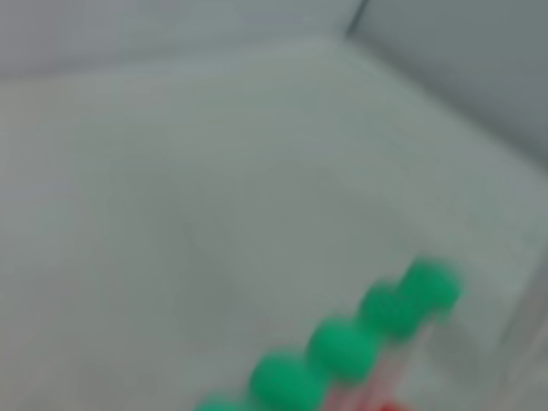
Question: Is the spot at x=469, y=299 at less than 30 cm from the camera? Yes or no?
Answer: no

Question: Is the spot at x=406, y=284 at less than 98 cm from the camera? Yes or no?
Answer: yes

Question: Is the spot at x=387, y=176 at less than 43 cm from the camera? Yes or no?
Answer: no

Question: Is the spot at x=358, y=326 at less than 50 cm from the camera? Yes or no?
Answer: yes

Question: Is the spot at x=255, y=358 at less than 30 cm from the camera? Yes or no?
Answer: no

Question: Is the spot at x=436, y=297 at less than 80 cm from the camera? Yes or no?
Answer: yes

